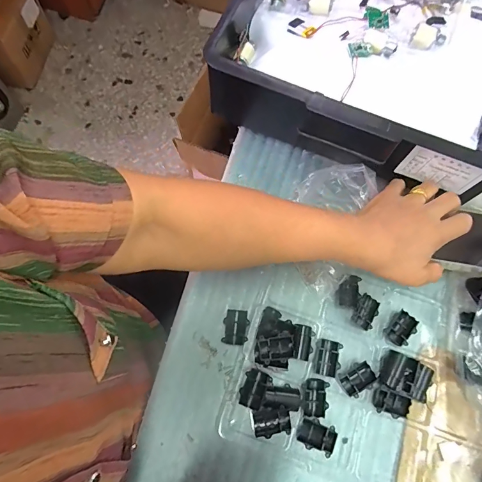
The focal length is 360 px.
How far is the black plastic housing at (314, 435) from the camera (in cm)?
37.2
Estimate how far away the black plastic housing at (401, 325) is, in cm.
40.8
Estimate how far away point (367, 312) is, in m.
0.40
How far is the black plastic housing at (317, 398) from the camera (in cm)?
37.5
